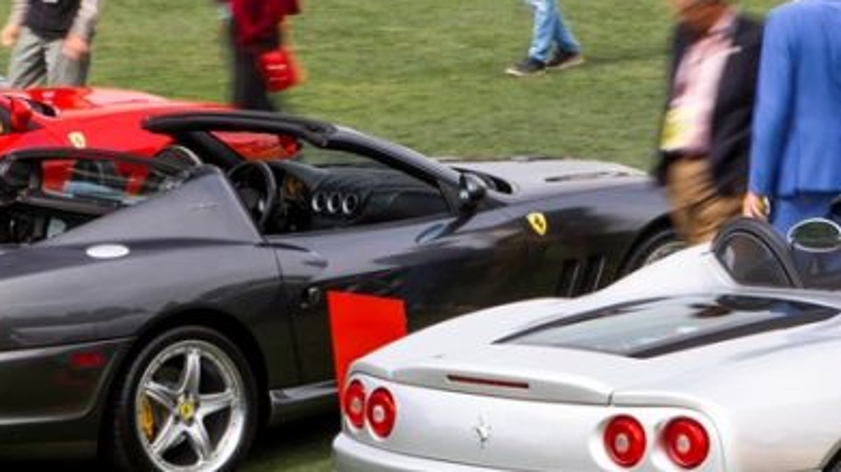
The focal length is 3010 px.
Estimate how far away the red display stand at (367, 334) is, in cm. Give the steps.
Edges: (343, 291), (343, 384)
True span ≈ 31.6 cm
Apparent span = 384 - 291 = 93 px
Depth = focal length · true span / apparent span = 3010 · 31.6 / 93 = 1022.8 cm
